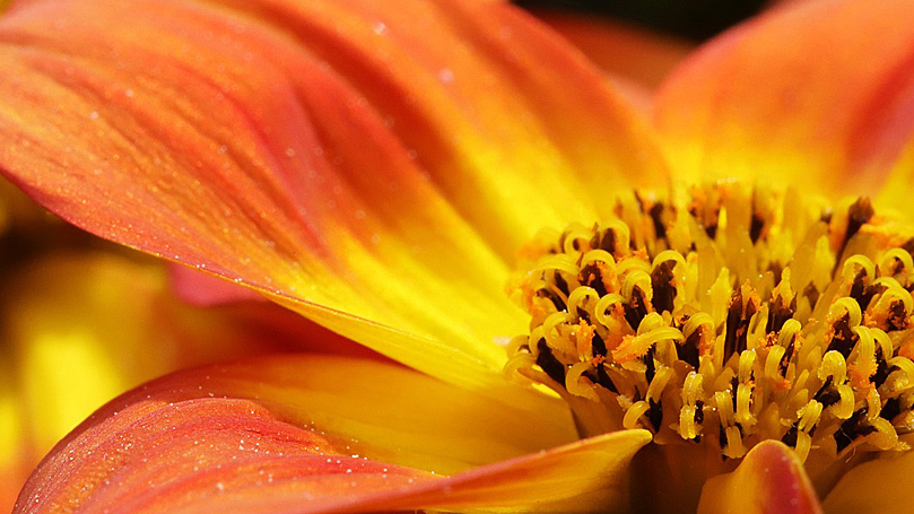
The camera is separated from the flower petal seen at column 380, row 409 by 0.05m.
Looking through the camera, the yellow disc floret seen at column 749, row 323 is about 0.05m away.
